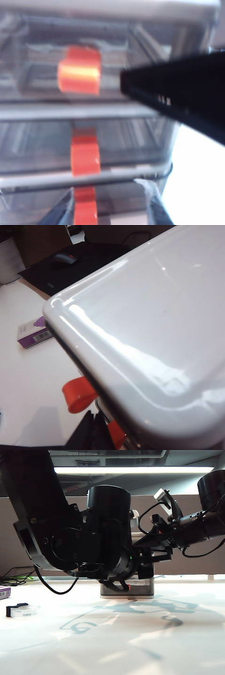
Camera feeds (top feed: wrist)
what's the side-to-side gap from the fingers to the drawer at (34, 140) Left 49 mm.
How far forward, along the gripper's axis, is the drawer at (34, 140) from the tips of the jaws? Approx. 37 mm.
